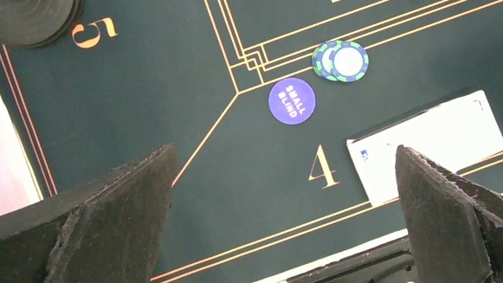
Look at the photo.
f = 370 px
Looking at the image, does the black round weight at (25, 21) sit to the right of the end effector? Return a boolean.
false
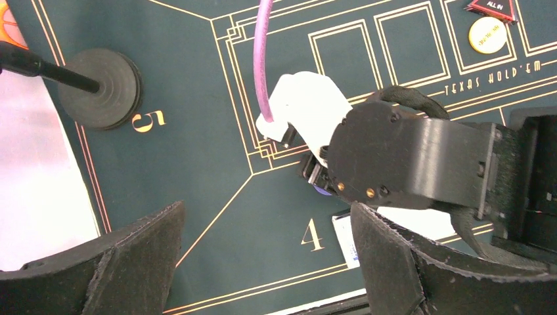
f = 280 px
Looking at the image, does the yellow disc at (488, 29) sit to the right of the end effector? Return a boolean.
true
